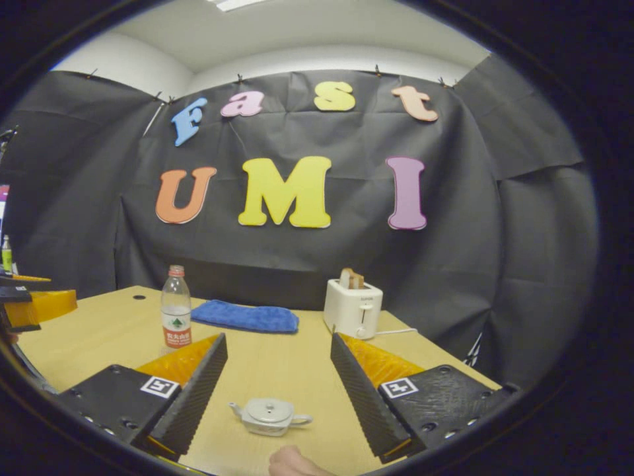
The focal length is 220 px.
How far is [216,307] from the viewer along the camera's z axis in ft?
2.272

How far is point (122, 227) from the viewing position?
779mm

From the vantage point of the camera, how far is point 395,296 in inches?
32.29

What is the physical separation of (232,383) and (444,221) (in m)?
0.896

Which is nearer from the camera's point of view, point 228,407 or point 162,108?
point 228,407

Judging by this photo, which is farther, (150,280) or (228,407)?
(150,280)

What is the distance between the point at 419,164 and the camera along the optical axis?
2.549 feet

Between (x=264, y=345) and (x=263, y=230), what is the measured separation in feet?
1.646

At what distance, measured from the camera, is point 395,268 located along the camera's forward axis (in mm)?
813

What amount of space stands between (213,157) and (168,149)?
31.5 cm

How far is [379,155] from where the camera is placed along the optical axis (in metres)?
0.816

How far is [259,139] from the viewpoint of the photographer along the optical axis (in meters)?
0.865

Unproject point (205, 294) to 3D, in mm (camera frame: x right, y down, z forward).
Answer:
(-485, 277, 836)

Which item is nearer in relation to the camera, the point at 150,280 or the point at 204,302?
the point at 204,302

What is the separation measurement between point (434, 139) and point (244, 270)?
1.031m

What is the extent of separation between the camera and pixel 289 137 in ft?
2.855

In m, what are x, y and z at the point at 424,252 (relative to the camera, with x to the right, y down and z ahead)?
(0.429, 0.051, 0.786)
